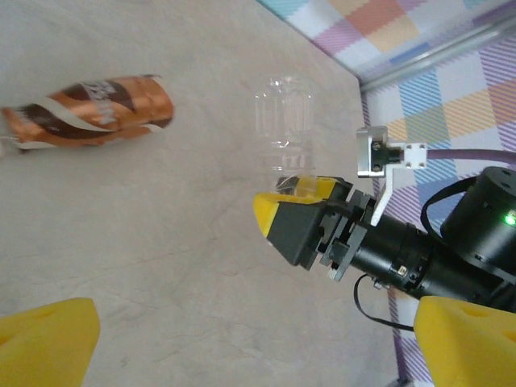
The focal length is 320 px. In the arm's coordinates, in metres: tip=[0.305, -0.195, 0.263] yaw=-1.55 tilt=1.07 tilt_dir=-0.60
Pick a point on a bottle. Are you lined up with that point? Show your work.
Bottle: pixel (284, 101)
Where the gripper would land if it went straight down: (35, 309)
Offset right in the picture ~ 0.119 m
Offset up in the picture ~ 0.171 m
Picture right, in the arm's axes = (cos(yaw), sin(yaw)) = (cos(-1.55), sin(-1.55)) = (0.021, -1.000)
Picture up, in the arm's axes = (-sin(yaw), cos(yaw)) = (1.000, 0.021)
Move = offset right * picture right + offset up * picture up = 0.119 * (0.021, -1.000) + 0.171 * (1.000, 0.021) = (0.173, -0.115) m
Target = tip + move = (0.305, -0.195) + (0.173, -0.115) = (0.478, -0.310) m
Length of the move = sqrt(0.173**2 + (-0.115)**2) = 0.208 m
Lined up (within 0.02 m)? 0.208 >= 0.02, so no
